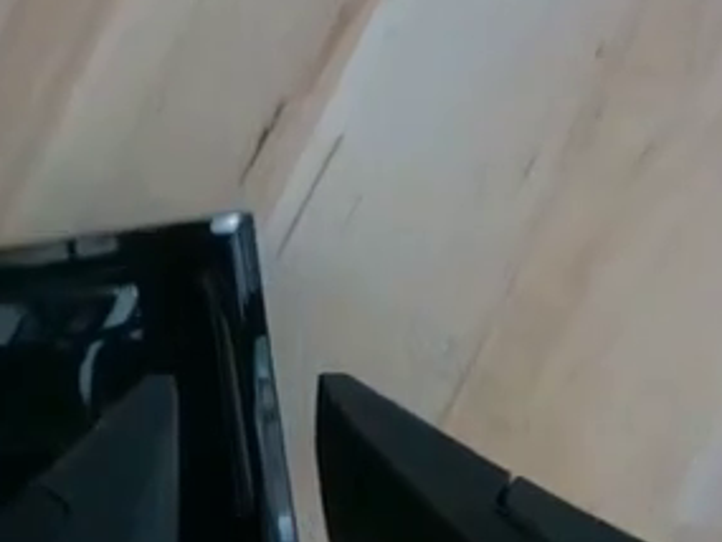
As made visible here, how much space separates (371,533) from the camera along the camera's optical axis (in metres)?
0.086

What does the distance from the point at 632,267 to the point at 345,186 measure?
55 millimetres

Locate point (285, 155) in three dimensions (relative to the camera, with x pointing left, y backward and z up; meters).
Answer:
(0.015, -0.156, 0.022)

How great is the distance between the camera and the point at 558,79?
165mm

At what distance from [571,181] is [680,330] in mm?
34

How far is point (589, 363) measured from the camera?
0.163 metres

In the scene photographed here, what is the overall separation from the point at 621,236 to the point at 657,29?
4.0 cm

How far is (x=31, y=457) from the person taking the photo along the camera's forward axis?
134 millimetres

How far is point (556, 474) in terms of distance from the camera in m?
0.161

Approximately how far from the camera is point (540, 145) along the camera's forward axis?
0.164 metres

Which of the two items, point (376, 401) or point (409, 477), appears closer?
point (409, 477)

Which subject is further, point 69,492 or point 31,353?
point 31,353

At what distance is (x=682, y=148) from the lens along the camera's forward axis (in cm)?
16.8

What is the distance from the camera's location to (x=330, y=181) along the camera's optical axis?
0.157 m

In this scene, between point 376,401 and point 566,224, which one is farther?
point 566,224

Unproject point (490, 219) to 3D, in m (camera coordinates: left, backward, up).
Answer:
(-0.023, -0.162, 0.010)

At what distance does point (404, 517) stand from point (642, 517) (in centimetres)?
10.0

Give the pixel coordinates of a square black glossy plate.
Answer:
[97, 398]
